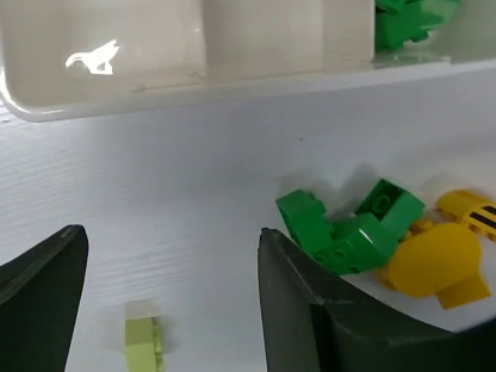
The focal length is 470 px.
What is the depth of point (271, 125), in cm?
30.6
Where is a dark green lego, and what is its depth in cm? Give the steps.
Position in the image: (389, 202)
Opposite edges: (368, 196), (414, 221)
Size in pixels = sqrt((414 - 368)**2 + (221 - 196)**2) = 52 px
Real size ~ 3.5 cm
Distance = focal length * real size / size in pixels = 470 * 3.5 / 52 = 31.6 cm
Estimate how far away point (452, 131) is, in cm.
32.0
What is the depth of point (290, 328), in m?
0.093
